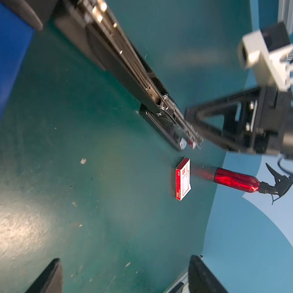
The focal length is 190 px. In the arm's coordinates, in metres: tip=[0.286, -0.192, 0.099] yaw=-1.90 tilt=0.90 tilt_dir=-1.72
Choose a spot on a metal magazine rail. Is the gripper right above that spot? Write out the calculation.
Metal magazine rail: pixel (122, 61)
Spot straight below the gripper: (32, 195)
Gap right in the image ≈ 0.067 m
Gap up in the image ≈ 0.089 m
Image right, in the arm's axes = (cos(yaw), sin(yaw)) = (cos(-1.90), sin(-1.90)) = (-0.323, -0.946)
Image up, in the arm's axes = (-sin(yaw), cos(yaw)) = (0.946, -0.323)
Move = gap right × image right + gap up × image up = 0.067 × (-0.323, -0.946) + 0.089 × (0.946, -0.323) = (0.063, -0.092) m
Goal = tip + move = (0.286, -0.192) + (0.063, -0.092) = (0.349, -0.284) m
Distance to move = √(0.063² + (-0.092)²) = 0.112 m
Lined up (within 0.02 m)? 0.112 ≥ 0.02, so no
